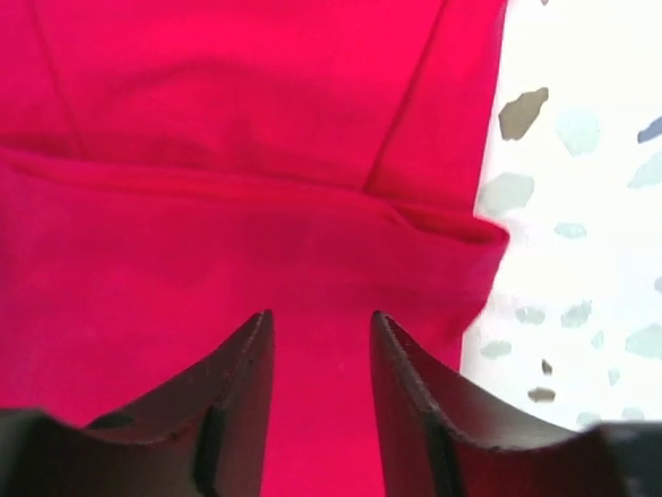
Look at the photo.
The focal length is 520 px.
The camera is separated from the spot at x=86, y=407 by 22 cm.
A string stretched from the spot at x=441, y=254 to the spot at x=436, y=76 would measure 6 cm.
Between the spot at x=560, y=184 and the spot at x=86, y=407, the distance is 21 cm.
